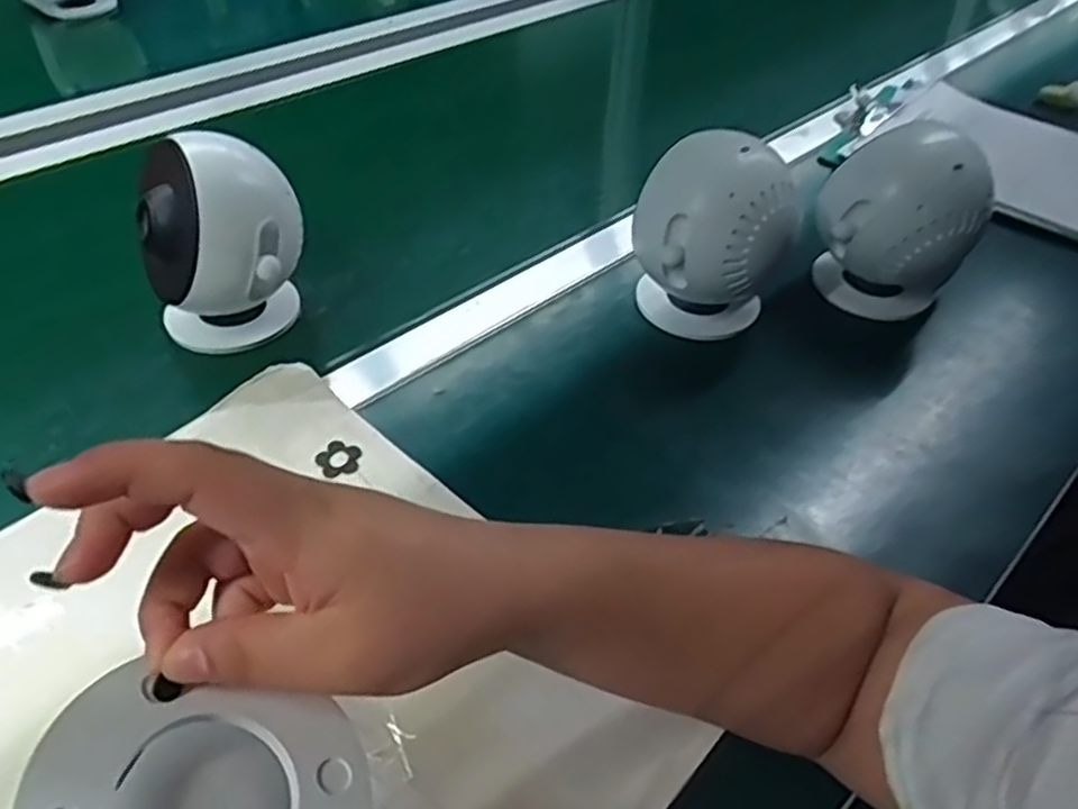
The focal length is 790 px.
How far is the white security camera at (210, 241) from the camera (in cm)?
53.1
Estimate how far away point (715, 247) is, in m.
0.516
